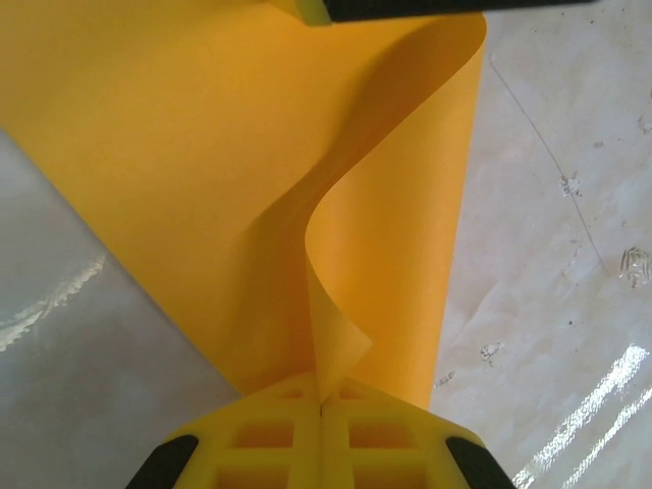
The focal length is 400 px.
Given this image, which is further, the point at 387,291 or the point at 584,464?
the point at 584,464

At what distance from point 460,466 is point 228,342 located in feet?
0.179

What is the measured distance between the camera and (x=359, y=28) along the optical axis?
9.2 centimetres

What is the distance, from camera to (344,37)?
9.1cm

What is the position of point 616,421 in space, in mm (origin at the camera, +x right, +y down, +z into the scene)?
(105, 61, 140)

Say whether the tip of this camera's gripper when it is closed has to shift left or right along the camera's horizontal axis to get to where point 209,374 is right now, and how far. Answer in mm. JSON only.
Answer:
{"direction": "left", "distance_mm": 26}

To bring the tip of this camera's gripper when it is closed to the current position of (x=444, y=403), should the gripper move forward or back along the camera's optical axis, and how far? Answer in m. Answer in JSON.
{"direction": "forward", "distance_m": 0.021}

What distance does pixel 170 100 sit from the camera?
82mm

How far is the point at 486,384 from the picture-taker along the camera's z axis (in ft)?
0.390

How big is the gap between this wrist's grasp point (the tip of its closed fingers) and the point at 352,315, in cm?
2.0

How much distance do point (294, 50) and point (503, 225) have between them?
2.89 inches

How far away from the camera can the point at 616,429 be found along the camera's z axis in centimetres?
14.1

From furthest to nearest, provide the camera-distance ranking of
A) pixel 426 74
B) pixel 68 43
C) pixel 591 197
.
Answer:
pixel 591 197 > pixel 426 74 > pixel 68 43

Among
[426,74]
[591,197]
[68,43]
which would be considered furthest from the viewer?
[591,197]

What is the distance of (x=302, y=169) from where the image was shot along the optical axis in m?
0.092

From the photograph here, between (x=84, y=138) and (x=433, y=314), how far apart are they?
88 millimetres

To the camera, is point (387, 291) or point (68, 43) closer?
point (68, 43)

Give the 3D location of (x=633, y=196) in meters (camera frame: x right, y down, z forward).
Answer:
(0.102, -0.017, 0.129)

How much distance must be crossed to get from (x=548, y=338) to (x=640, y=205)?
0.180 ft

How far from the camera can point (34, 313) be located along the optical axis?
0.258ft

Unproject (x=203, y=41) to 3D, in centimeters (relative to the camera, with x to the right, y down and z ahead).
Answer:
(-2.4, -4.3, 8.2)

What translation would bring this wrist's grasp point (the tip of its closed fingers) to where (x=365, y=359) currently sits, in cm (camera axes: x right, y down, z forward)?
(1.0, -0.7, 0.4)

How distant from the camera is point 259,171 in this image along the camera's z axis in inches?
3.49

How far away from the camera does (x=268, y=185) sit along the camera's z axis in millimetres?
90

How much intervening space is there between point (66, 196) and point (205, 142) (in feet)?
0.095

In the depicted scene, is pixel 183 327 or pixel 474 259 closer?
pixel 183 327
